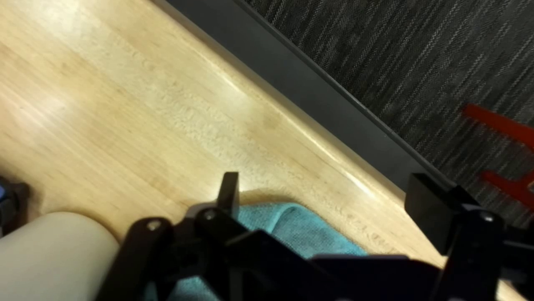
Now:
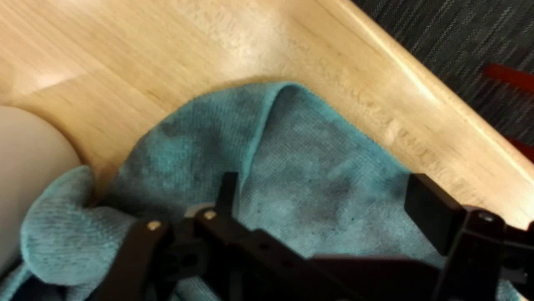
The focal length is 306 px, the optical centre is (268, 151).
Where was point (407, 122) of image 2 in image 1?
[377, 229]
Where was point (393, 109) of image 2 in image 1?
[366, 220]
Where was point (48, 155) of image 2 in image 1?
[102, 254]
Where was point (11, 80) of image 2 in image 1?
[71, 190]
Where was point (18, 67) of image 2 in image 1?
[77, 182]
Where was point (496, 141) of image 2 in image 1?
hidden
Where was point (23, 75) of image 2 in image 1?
[80, 187]
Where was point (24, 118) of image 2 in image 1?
[82, 223]
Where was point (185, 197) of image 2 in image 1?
hidden
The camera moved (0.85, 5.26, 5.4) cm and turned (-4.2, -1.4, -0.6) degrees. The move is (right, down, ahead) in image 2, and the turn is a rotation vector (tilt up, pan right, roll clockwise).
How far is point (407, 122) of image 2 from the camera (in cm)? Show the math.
Match in image 1: (377, 229)
Lens distortion: small
Without the rotation = (377, 229) rotated by (4.2, 1.4, 0.6) degrees = (383, 207)
Shift in y = 207 − 122 = 85 px
Pixels from centre = 207 − 151 = 56 px
Depth = (focal length × move down − pixels from centre × move ahead) ÷ shift = (306 × 5.26 − 56 × 5.4) ÷ 85 = (1609.56 − 302.4) ÷ 85 = 1307.16 ÷ 85 = 15.4 cm
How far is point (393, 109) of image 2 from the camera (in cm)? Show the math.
Match in image 1: (366, 220)
Lens distortion: small
Without the rotation = (366, 220) rotated by (4.2, 1.4, 0.6) degrees = (372, 198)
Shift in y = 198 − 109 = 89 px
Pixels from centre = 198 − 151 = 47 px
Depth = (focal length × move down − pixels from centre × move ahead) ÷ shift = (306 × 5.26 − 47 × 5.4) ÷ 89 = (1609.56 − 253.8) ÷ 89 = 1355.76 ÷ 89 = 15.2 cm
